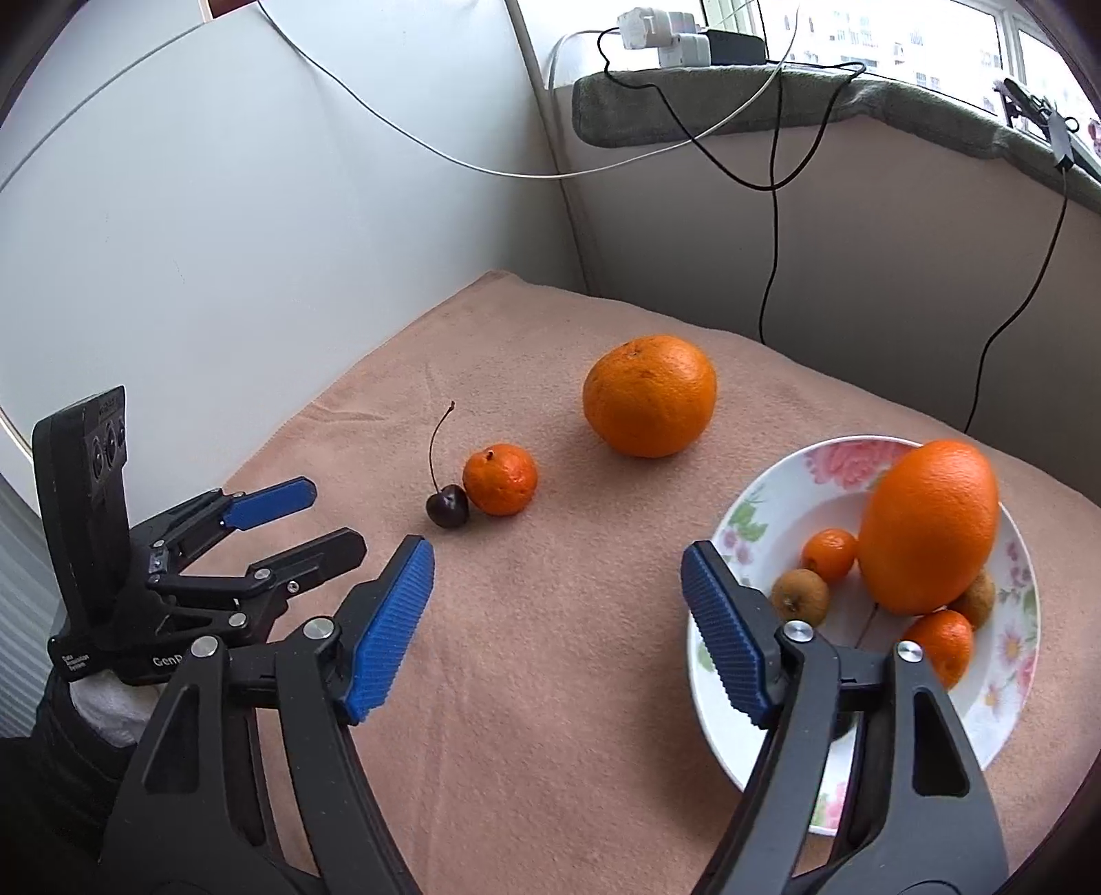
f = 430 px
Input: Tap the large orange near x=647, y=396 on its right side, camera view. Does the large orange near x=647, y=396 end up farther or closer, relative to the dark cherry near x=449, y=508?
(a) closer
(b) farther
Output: (a) closer
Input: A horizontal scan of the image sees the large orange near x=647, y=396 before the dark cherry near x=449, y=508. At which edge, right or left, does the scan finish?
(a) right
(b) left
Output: (b) left
